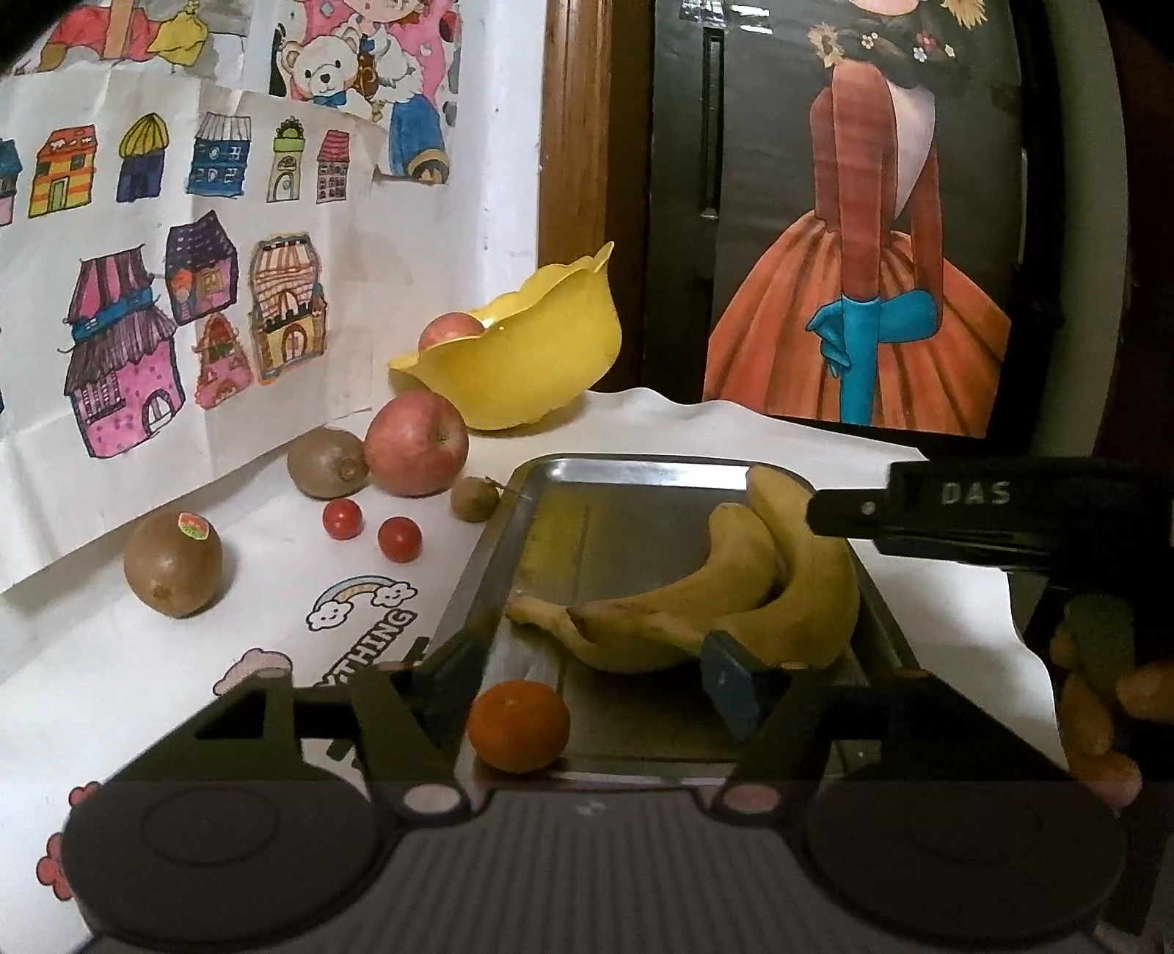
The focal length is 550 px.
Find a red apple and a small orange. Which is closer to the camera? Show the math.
Red apple: pixel (417, 442), depth ≈ 32.9 cm
Small orange: pixel (519, 723), depth ≈ 16.3 cm
Depths: 16.3 < 32.9
Closer: small orange
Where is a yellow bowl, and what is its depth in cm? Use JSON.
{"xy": [548, 339], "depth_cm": 39.5}
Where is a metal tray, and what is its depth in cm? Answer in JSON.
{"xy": [580, 525], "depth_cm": 33.2}
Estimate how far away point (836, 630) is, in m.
0.212
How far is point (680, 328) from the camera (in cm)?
80.6
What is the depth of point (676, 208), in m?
0.717
